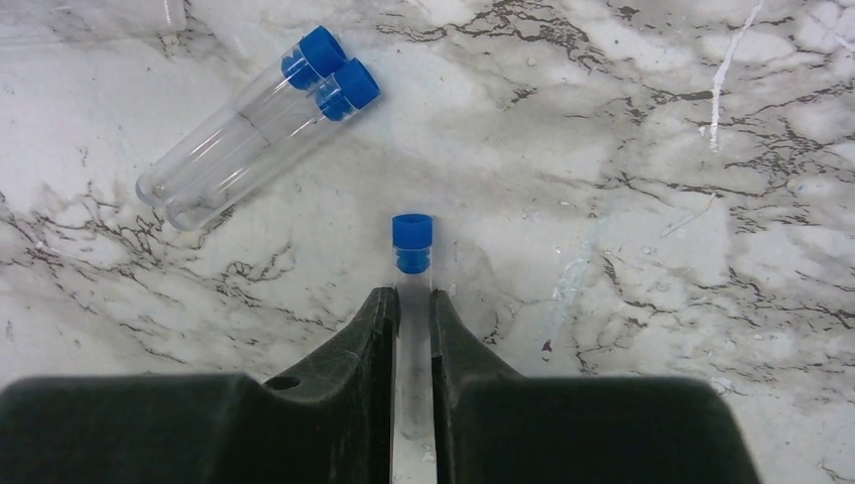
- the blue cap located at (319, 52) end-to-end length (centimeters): 1.8
